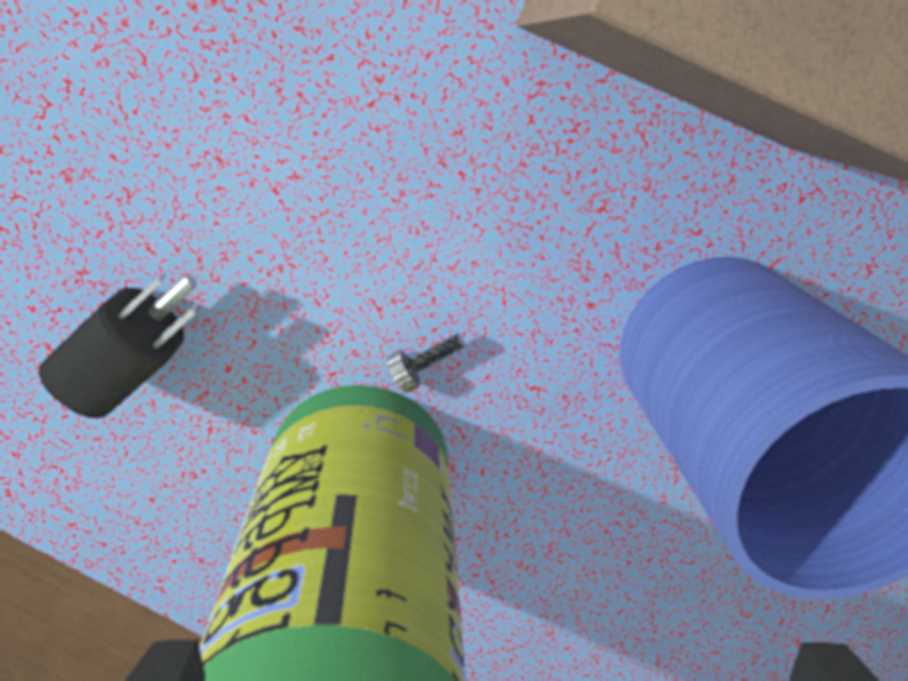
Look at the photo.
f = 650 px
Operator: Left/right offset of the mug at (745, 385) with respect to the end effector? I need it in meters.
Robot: Right 0.065 meters
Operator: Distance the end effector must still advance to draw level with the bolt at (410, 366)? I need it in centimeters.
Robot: 12.3 centimeters
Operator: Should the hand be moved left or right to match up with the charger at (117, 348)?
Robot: Left
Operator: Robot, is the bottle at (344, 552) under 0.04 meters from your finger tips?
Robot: No
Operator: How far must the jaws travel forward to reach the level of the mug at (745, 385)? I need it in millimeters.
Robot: 66 millimeters
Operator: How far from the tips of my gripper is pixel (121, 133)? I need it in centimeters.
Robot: 17.9 centimeters
